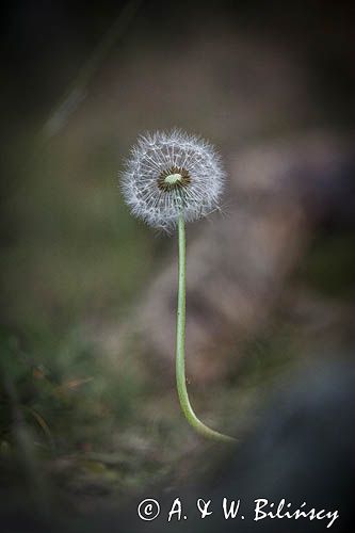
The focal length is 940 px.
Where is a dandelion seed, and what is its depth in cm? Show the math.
Pixel: (171, 203)
Edge pixels: (166, 132), (196, 431)
Apparent size = √((196 - 166)² + (431 - 132)²) = 301 px
Physical size ≈ 12.9 cm
Distance from the camera = focal length × physical size / apparent size = 940 × 12.9 / 301 = 40.3 cm
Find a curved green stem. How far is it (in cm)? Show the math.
Pixel: (180, 346)
Edge pixels: (180, 216), (197, 432)
Apparent size = √((197 - 180)² + (432 - 216)²) = 217 px
Physical size ≈ 8.7 cm
Distance from the camera = focal length × physical size / apparent size = 940 × 8.7 / 217 = 37.7 cm
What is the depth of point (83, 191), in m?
0.502
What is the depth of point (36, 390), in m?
0.419
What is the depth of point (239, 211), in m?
0.478
